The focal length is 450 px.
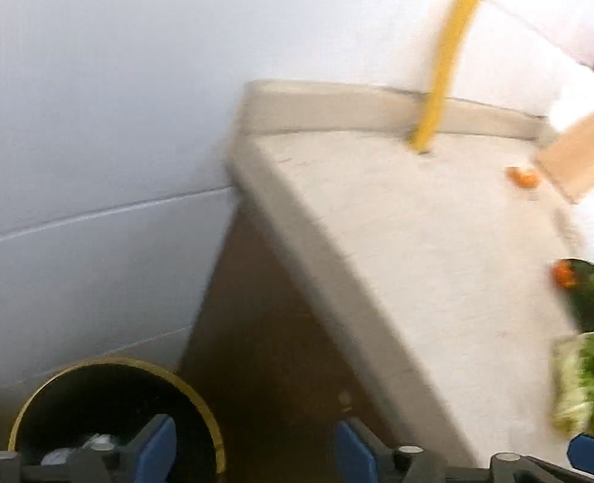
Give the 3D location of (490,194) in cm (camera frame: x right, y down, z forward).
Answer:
(19.4, -5.3, 42.2)

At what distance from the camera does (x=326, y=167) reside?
1.077ft

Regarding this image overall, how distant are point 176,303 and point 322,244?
242 mm

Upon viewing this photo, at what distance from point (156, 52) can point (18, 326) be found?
26.6cm

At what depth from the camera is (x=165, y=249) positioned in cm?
38.8

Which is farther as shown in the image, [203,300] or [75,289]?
[203,300]

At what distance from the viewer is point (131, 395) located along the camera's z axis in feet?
1.472

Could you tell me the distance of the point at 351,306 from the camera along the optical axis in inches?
10.73

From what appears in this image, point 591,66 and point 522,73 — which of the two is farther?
point 591,66

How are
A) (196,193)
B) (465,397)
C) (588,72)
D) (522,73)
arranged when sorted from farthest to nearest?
(588,72)
(522,73)
(196,193)
(465,397)

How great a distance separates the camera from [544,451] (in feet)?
0.745

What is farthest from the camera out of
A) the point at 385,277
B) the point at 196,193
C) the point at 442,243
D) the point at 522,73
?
the point at 522,73

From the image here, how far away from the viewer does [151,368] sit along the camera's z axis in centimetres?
42.3

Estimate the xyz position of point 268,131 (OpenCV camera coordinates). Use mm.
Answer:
(-20, -83, 331)

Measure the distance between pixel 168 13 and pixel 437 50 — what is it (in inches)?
10.31

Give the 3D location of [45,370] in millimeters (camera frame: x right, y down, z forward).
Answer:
(-266, 129, 407)

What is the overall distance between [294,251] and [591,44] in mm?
609

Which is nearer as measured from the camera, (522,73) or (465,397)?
(465,397)

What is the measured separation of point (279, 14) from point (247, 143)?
0.099m

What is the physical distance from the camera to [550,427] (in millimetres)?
243

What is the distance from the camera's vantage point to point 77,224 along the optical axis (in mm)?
305

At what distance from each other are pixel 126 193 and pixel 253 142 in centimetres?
10.0

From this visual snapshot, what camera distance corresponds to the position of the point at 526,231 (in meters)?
0.407
